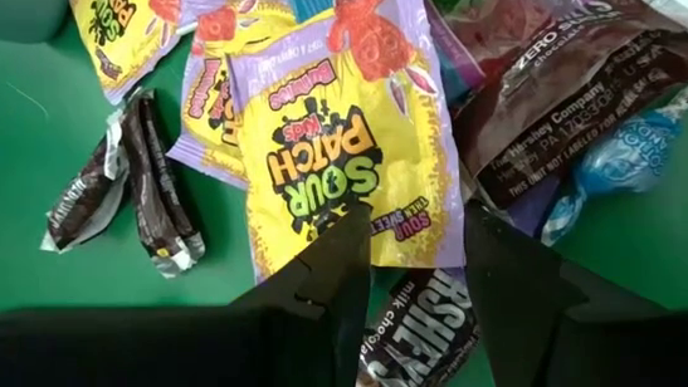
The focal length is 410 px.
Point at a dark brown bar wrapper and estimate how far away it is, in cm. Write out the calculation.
Position in the image: (611, 55)
Edges: (539, 33), (606, 130)
Size in pixels = sqrt((606 - 539)^2 + (130 - 33)^2) = 118 px
Actual size ≈ 2.9 cm
Distance from the camera = focal length * actual size / size in pixels = 410 * 2.9 / 118 = 10.1 cm
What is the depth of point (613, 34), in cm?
9.4
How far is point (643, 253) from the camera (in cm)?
11.0
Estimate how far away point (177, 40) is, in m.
0.191
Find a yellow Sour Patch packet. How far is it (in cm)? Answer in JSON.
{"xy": [346, 142], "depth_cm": 11.4}
